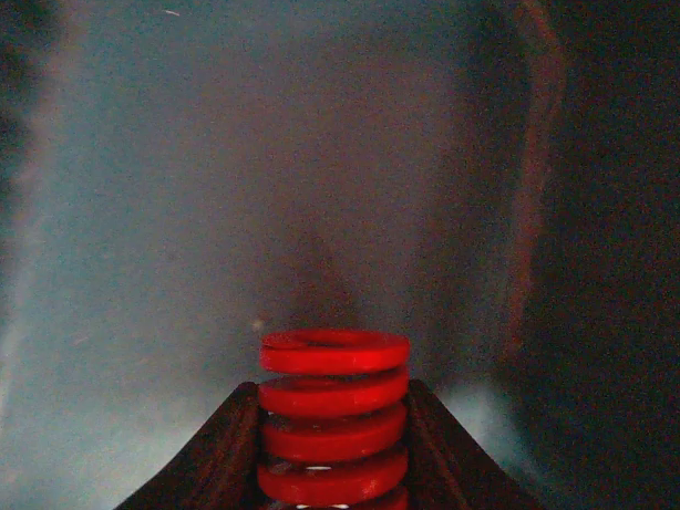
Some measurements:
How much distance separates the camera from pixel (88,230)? Roughly 112 millimeters
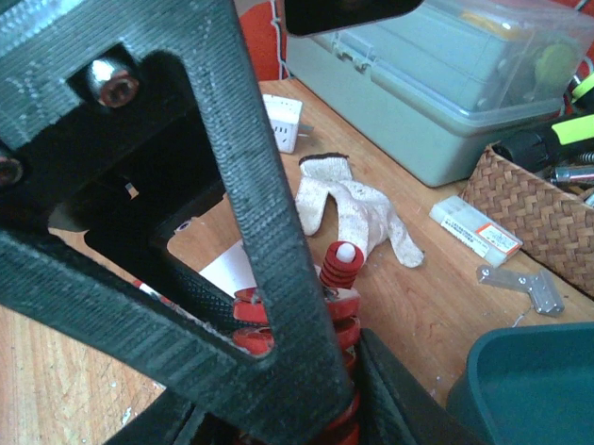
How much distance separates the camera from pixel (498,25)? Roughly 373 millimeters
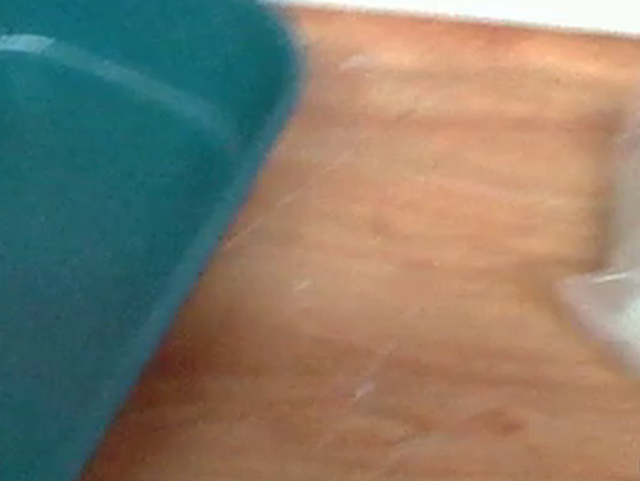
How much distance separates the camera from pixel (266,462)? Roughly 310 millimeters
